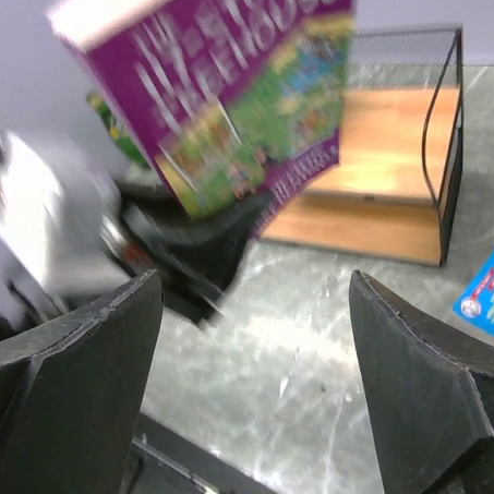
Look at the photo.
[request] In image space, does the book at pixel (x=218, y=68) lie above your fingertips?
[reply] Yes.
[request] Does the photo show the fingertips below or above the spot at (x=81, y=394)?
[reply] Above.
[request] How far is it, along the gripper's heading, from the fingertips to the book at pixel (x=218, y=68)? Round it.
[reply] 4 inches.
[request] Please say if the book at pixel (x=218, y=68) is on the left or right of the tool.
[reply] Left.
